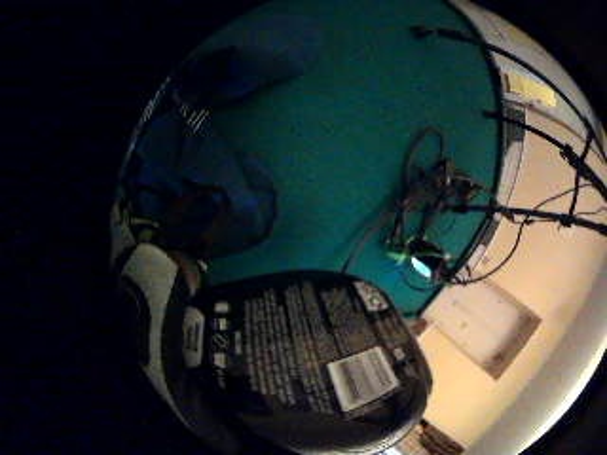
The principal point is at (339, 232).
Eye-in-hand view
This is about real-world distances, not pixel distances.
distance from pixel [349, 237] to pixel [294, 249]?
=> Approx. 9.7 centimetres.
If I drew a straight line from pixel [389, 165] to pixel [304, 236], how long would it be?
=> Approx. 18.0 centimetres.
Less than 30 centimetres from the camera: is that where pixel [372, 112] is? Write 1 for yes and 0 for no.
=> 1
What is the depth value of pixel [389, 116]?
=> Approx. 17.4 centimetres.
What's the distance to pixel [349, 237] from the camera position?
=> Approx. 25.5 centimetres.
